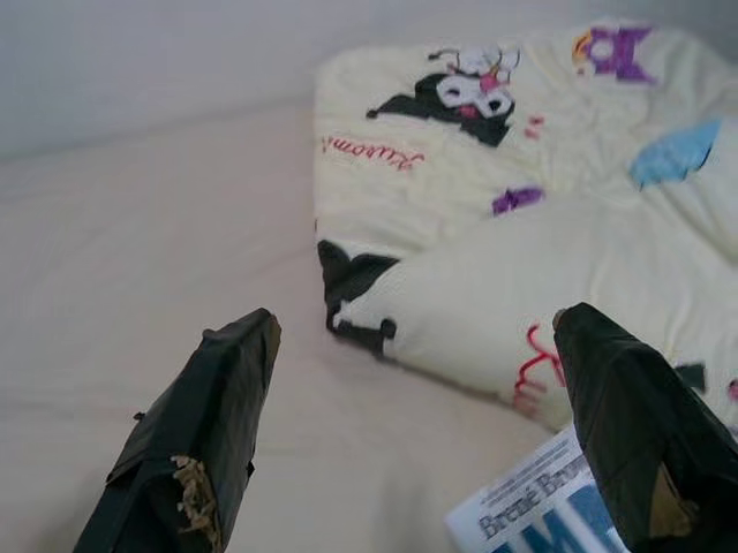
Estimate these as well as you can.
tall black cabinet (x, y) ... not found
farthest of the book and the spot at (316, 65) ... spot at (316, 65)
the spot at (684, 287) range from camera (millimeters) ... 324
